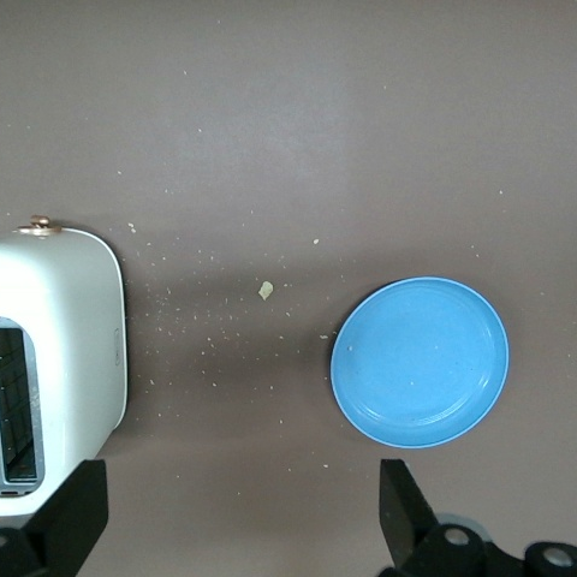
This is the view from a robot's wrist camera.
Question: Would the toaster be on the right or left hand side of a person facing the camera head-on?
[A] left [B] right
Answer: B

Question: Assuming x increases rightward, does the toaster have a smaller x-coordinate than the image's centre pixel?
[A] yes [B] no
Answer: A

